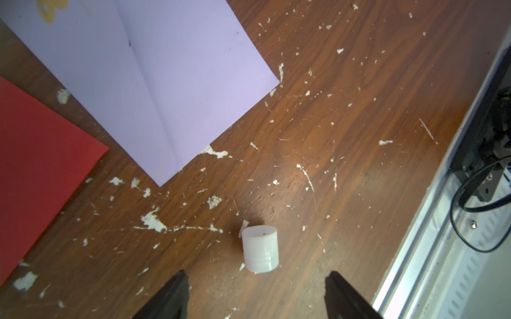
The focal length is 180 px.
1. If this photo were mirrored by mistake, on which side of the red envelope at (50, 154) would the lavender envelope at (164, 103) appear, right or left?
left
2. Suppose the lavender envelope at (164, 103) and the red envelope at (50, 154) swapped spots. In the image, which side of the lavender envelope at (164, 103) would the red envelope at (50, 154) then be on: left or right?
right
